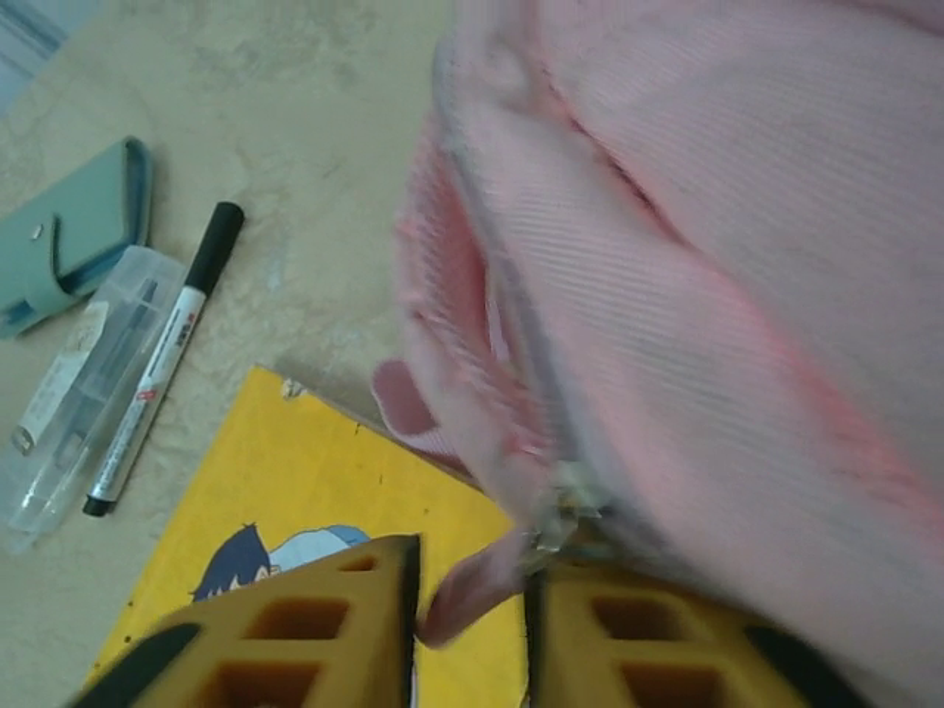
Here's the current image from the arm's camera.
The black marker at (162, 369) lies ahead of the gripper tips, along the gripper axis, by 14.7 cm.
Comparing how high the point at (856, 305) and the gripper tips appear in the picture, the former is higher.
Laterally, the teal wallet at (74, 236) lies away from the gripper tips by 20.3 cm to the left.
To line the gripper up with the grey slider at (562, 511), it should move 1.1 cm to the right and 2.1 cm up.
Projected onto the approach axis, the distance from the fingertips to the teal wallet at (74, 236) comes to 21.5 cm.
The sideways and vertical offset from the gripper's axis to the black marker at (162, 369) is 13.4 cm to the left and 4.1 cm down.
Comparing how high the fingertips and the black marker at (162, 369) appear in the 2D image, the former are lower.
